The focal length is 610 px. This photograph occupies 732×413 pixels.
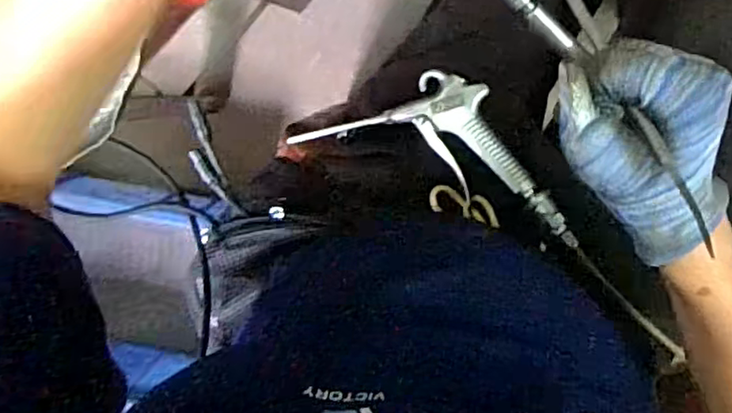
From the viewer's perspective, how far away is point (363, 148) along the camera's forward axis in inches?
20.08

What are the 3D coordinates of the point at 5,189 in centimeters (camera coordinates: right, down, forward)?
(-15.8, -1.0, 30.0)

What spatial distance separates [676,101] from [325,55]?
0.773 metres

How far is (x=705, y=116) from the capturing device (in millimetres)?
242

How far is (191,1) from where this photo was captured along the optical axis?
1.833 feet

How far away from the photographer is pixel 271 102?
101.4 cm

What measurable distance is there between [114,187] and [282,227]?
559 millimetres

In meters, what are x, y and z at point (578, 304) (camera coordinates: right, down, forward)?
(0.161, 0.072, 0.454)

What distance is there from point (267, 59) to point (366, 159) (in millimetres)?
521

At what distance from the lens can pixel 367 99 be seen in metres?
0.538

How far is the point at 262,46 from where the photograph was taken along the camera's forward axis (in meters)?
0.956

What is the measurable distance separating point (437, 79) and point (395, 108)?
4.2 cm

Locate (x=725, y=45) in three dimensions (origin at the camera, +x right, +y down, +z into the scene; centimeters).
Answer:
(27.8, -12.4, 43.3)

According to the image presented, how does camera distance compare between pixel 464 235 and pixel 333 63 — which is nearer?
pixel 464 235

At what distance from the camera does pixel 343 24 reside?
0.962 meters

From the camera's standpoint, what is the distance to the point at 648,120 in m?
0.252

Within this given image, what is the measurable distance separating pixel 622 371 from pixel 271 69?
72.4 cm

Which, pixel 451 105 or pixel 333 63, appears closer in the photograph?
pixel 451 105

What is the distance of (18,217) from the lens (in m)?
0.287

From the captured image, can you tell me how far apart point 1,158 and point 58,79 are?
4.4 cm

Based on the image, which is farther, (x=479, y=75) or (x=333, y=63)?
(x=333, y=63)
